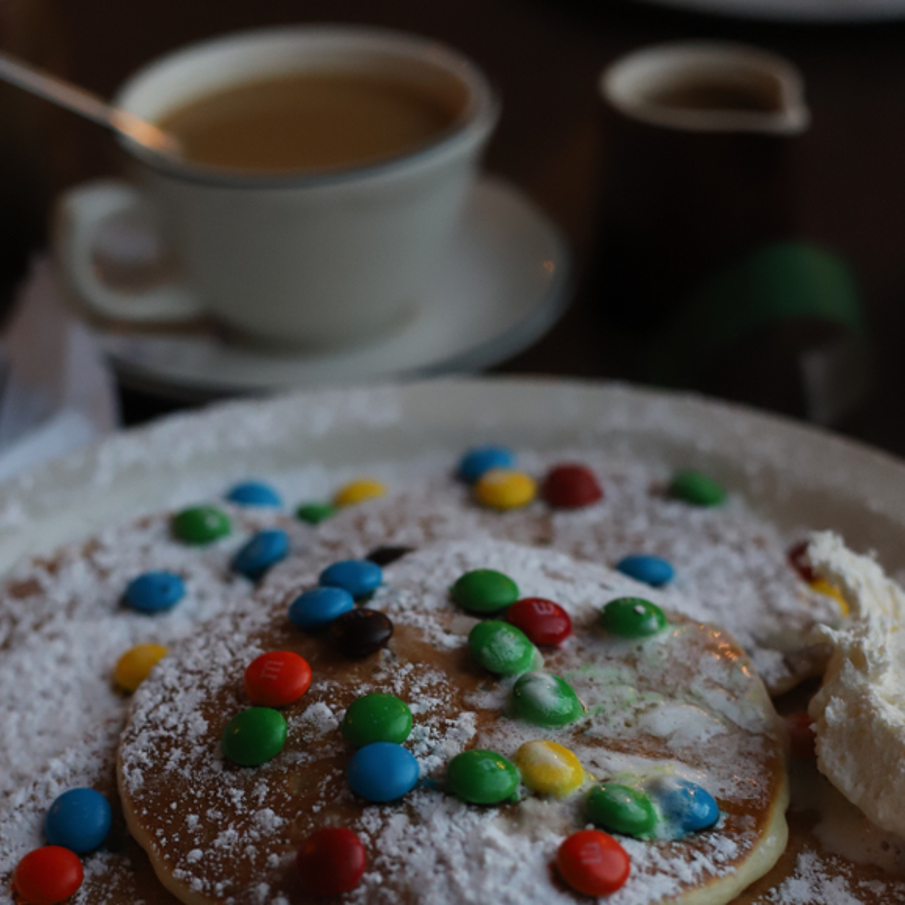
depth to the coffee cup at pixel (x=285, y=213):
0.532 metres
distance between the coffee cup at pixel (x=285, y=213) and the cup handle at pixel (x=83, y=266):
0.062 metres
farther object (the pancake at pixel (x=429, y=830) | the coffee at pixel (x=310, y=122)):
the coffee
